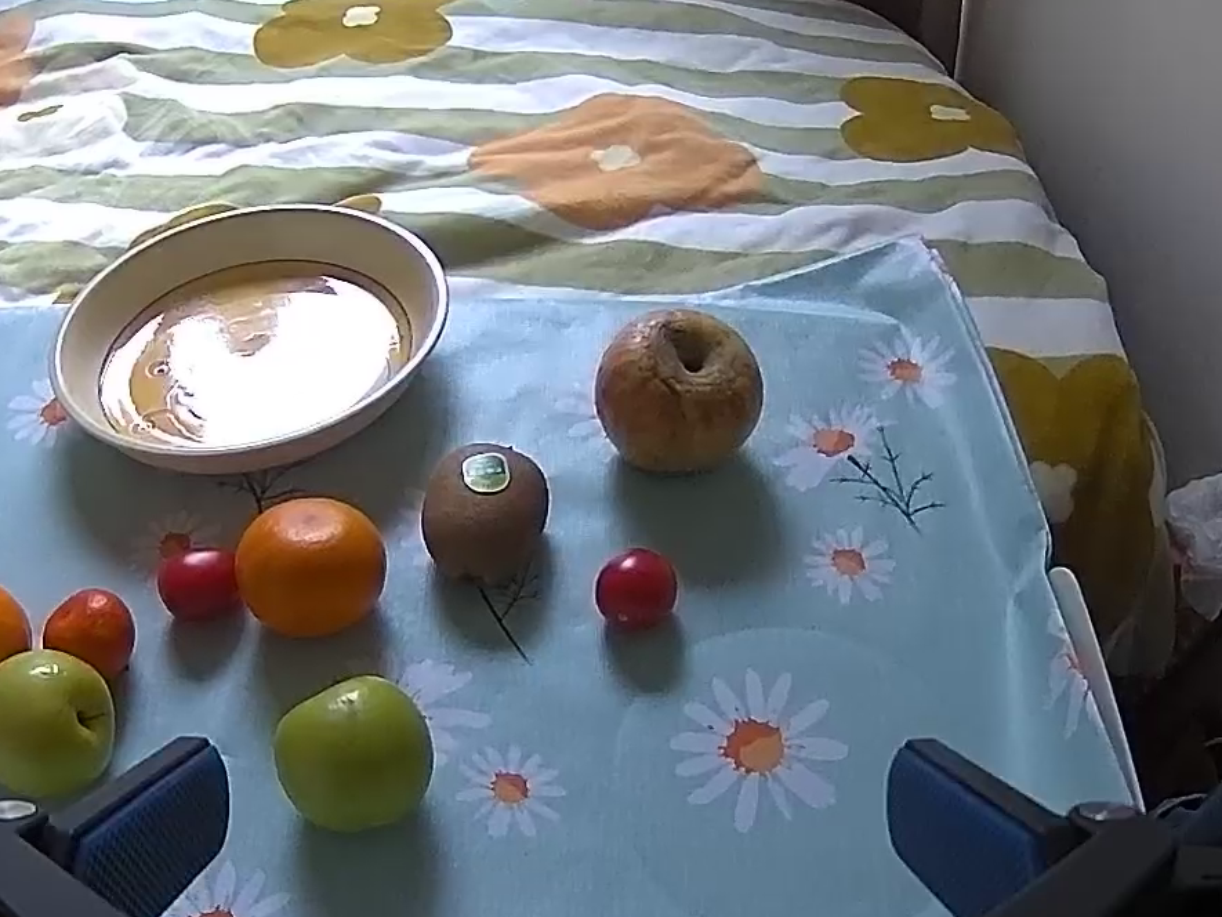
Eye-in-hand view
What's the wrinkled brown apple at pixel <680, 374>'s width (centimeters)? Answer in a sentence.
It measures about 7 cm.
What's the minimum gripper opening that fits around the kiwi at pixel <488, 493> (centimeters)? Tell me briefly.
Maybe 5 cm.
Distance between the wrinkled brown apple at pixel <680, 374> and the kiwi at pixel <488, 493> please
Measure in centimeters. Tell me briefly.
About 9 cm, straight-line.
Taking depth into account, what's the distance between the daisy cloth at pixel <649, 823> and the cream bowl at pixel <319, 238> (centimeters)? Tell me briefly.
approx 36 cm
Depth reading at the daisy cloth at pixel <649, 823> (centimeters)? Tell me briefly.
34 cm, roughly.
